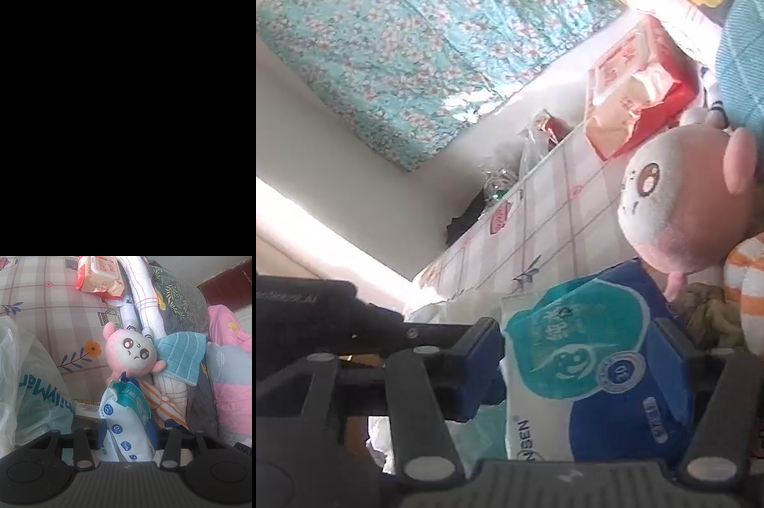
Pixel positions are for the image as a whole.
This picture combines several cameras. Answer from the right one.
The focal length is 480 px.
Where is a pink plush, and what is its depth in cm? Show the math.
Position in the image: (686, 210)
Opposite edges: (628, 242), (757, 152)
Size in pixels = sqrt((757 - 628)^2 + (242 - 152)^2) = 157 px
Real size ≈ 8.4 cm
Distance = focal length * real size / size in pixels = 480 * 8.4 / 157 = 25.7 cm
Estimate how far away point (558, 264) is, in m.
0.465
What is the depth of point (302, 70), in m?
1.865
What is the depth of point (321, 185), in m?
1.760
